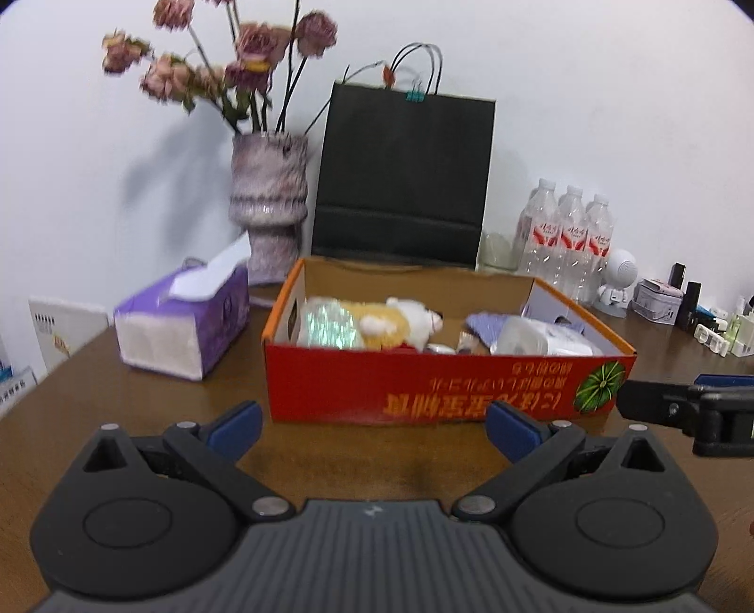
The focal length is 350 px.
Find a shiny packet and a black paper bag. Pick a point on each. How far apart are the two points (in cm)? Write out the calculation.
Shiny packet: at (328, 326), depth ≈ 26.5 cm
Black paper bag: at (401, 175), depth ≈ 49.0 cm
Gap across the image ≈ 22.8 cm
Depth gap = 49.0 − 26.5 = 22.5 cm
Straight-line distance = √(gap across the image² + depth gap²) = √(22.8² + 22.5²) = 32.0 cm
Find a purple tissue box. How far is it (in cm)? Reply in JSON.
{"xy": [184, 326], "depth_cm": 26.6}
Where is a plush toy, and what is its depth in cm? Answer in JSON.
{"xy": [401, 326], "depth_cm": 31.4}
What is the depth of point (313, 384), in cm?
24.2
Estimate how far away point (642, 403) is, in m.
0.12
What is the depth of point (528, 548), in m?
0.04
